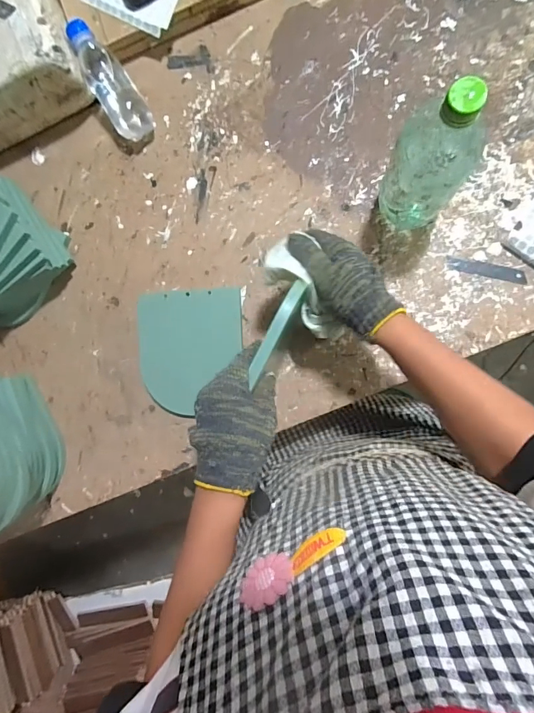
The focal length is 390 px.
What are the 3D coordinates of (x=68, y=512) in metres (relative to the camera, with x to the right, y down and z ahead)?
(-0.299, 0.236, 0.582)

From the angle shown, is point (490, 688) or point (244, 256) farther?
point (244, 256)

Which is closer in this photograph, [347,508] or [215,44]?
[347,508]

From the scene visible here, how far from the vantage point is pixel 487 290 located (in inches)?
19.52

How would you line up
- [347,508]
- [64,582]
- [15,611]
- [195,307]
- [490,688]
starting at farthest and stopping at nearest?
1. [64,582]
2. [15,611]
3. [195,307]
4. [347,508]
5. [490,688]

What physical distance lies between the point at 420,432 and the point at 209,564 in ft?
1.054

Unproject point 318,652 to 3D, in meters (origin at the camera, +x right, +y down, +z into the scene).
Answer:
(0.026, 0.151, 0.197)

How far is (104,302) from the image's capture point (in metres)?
0.567

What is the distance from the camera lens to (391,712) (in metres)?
0.145

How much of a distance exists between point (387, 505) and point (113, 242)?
506 mm

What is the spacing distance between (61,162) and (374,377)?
0.553 meters

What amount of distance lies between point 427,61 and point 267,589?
2.096ft

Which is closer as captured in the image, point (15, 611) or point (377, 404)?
point (377, 404)

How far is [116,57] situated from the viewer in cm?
51.9

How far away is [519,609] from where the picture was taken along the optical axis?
175 millimetres

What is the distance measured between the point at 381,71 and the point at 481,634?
0.618 meters

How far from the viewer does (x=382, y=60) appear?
519mm

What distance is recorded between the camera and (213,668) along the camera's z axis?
8.65 inches

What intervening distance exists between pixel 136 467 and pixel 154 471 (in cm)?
2.7

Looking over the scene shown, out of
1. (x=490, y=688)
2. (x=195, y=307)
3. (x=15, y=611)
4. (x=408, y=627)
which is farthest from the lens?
(x=15, y=611)

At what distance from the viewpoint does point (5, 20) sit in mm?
465

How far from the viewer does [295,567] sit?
24.6 cm

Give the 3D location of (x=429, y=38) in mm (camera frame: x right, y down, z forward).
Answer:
(216, -423, 513)
